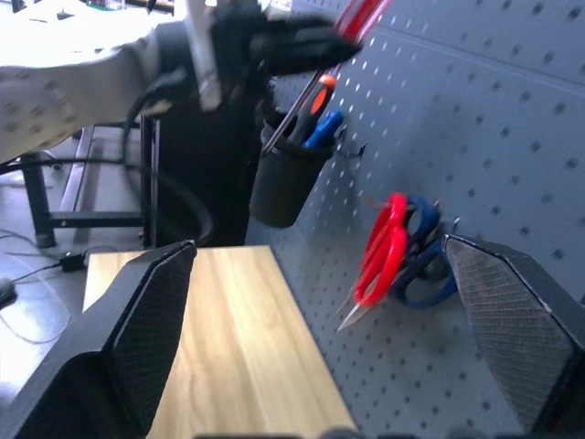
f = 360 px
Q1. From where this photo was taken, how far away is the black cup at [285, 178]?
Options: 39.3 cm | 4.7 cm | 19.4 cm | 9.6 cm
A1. 39.3 cm

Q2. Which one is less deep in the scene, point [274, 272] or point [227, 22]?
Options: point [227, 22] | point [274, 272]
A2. point [227, 22]

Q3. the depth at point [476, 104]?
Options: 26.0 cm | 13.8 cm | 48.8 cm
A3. 26.0 cm

